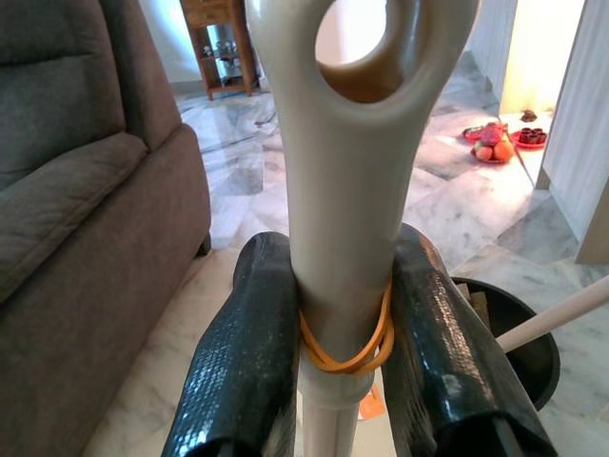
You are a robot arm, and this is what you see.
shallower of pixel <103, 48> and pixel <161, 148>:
pixel <103, 48>
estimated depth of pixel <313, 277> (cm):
7.3
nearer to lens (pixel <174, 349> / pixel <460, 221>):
pixel <174, 349>
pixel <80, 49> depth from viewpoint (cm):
84.7
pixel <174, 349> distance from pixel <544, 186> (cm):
135.0
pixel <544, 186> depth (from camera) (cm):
139.1
